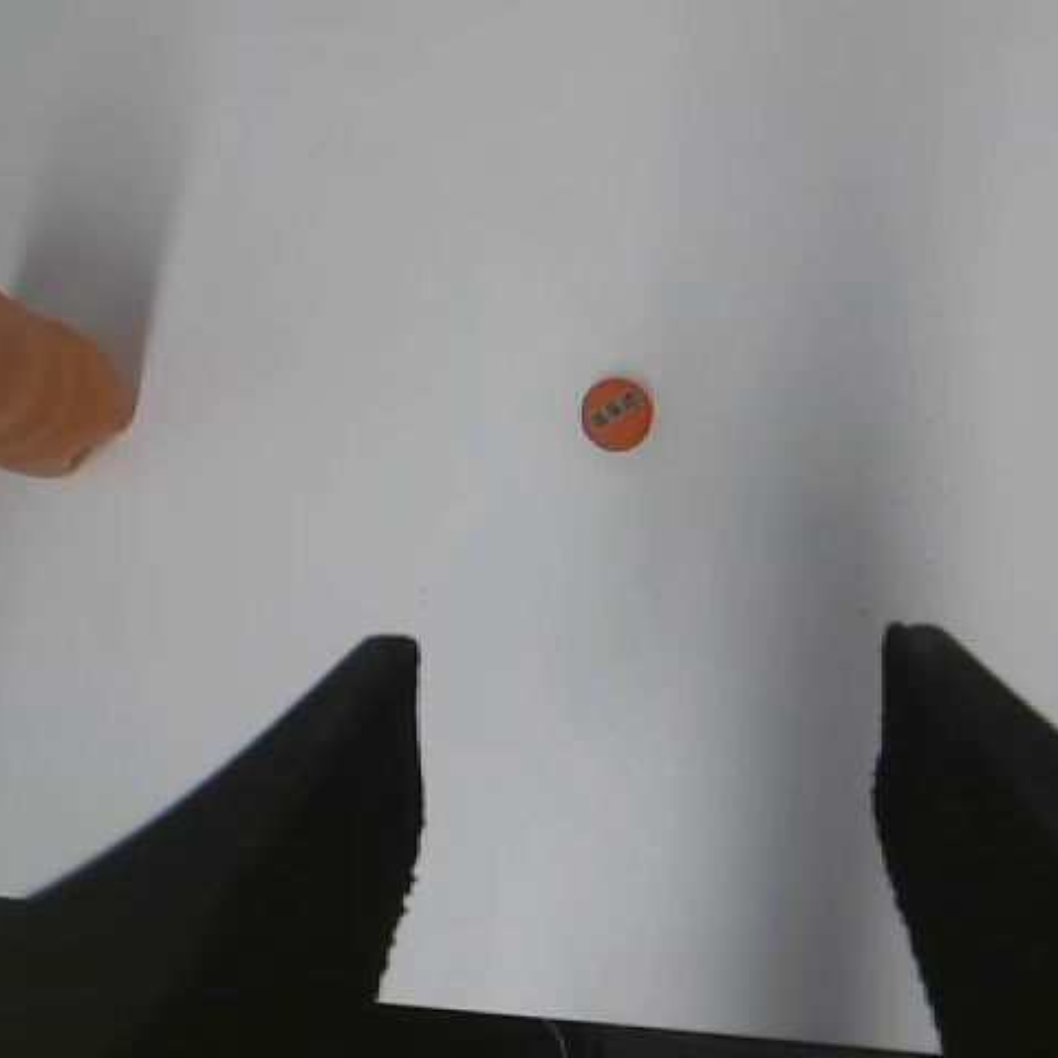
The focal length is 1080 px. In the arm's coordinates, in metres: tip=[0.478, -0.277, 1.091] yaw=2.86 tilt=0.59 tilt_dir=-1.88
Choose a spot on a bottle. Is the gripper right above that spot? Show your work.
Bottle: at (40, 397)
Spot straight below the gripper: (630, 682)
Error right in the image ≈ -0.212 m
Error up in the image ≈ 0.105 m
Image right, in the arm's axes = (cos(yaw), sin(yaw)) = (cos(2.86), sin(2.86)) = (-0.961, 0.278)
Image up, in the arm's axes = (-sin(yaw), cos(yaw)) = (-0.278, -0.961)
Move = error right × image right + error up × image up = -0.212 × (-0.961, 0.278) + 0.105 × (-0.278, -0.961) = (0.175, -0.160) m
New position = tip + move = (0.478, -0.277) + (0.175, -0.160) = (0.653, -0.437) m
Distance to move = √(0.175² + (-0.160)²) = 0.237 m
Lined up (within 0.02 m)? 0.237 ≥ 0.02, so no
